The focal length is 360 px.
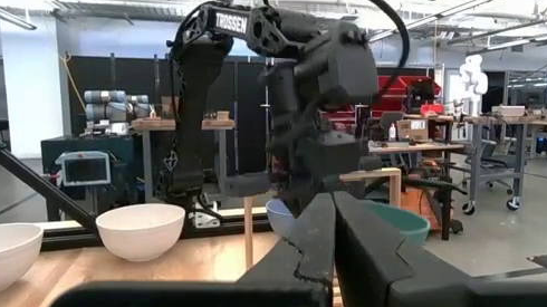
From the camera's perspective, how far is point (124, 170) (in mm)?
2856

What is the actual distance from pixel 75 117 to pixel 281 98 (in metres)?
3.880

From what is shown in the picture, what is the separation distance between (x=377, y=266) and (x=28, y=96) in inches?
230.46

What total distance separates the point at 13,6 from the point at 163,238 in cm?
544.9

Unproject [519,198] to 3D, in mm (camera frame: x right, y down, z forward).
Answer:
(2581, 469, 3609)

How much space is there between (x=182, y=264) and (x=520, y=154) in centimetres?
416.8

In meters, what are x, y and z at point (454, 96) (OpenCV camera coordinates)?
(1.834, -0.575, 3.508)

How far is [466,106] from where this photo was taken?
337.7 centimetres

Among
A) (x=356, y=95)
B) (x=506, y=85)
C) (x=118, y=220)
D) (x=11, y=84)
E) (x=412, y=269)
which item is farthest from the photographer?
(x=506, y=85)

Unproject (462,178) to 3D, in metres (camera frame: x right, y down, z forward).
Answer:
(2.125, 0.276, 3.912)

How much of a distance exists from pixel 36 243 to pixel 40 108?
520.7 centimetres

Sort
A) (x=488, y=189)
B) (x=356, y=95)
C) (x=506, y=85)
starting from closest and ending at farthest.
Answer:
(x=356, y=95)
(x=488, y=189)
(x=506, y=85)

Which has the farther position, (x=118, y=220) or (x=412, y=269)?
(x=118, y=220)

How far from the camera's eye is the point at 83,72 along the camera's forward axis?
3826 millimetres

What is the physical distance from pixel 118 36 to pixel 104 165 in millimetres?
3228

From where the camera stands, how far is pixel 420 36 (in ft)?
17.173

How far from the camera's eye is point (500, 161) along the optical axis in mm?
4183

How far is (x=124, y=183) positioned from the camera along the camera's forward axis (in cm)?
290.0

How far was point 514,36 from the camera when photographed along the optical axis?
206.13 inches

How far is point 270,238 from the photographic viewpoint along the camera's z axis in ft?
2.425

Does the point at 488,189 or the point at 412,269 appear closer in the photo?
the point at 412,269

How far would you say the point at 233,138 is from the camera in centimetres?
447.7

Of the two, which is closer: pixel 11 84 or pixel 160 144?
pixel 160 144
